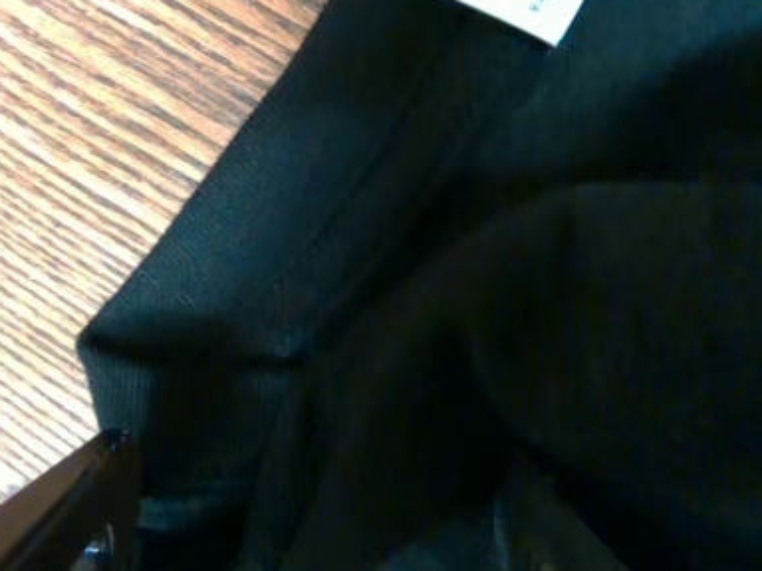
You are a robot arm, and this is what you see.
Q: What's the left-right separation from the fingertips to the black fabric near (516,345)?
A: right: 2.7 cm
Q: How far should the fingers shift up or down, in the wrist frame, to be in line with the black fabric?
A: up: 2.1 cm
